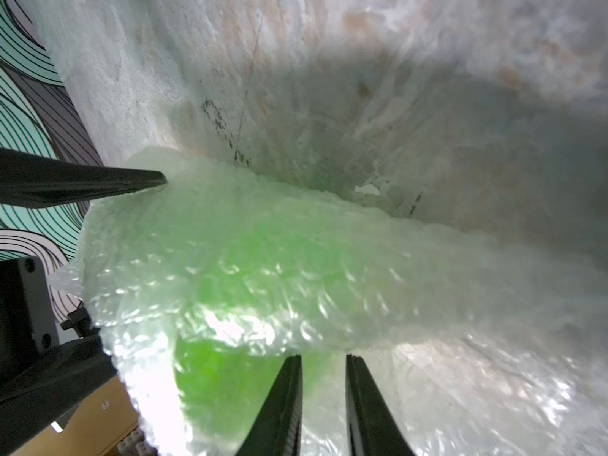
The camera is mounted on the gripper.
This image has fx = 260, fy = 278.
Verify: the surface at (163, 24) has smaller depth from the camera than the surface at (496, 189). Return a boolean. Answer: False
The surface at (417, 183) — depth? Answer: 3.4 inches.
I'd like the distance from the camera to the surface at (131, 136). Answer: 12.7 inches.
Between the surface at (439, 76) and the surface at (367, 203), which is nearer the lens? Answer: The surface at (439, 76).
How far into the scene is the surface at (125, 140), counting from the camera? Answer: 14.0 inches.
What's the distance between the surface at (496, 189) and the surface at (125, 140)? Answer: 16.7 inches.
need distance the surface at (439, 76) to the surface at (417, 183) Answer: 1.2 inches.
